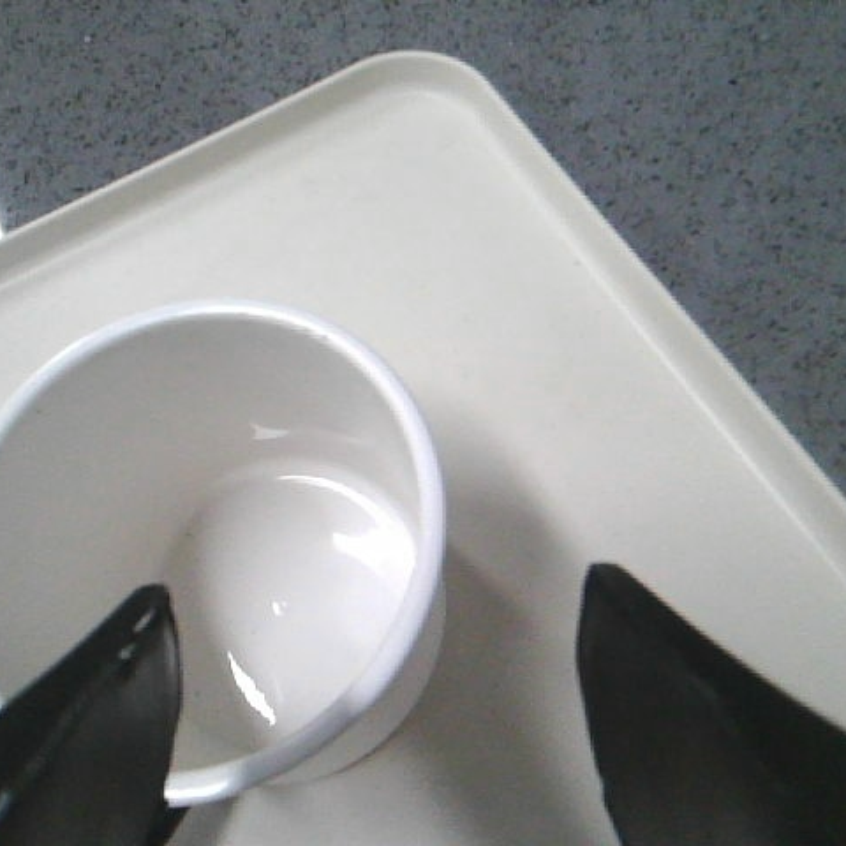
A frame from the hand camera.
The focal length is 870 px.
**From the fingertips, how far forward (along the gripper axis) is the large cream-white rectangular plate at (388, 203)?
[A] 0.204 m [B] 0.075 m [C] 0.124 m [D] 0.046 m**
[A] 0.204 m

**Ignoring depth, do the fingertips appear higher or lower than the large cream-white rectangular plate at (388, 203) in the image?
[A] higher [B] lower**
[B] lower

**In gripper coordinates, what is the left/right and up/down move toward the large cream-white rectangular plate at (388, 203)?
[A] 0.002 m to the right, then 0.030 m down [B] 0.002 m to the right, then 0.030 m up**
[B] 0.002 m to the right, then 0.030 m up

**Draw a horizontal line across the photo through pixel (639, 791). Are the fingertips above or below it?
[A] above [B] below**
[A] above

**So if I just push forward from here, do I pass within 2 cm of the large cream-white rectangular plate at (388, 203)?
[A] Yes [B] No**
[B] No

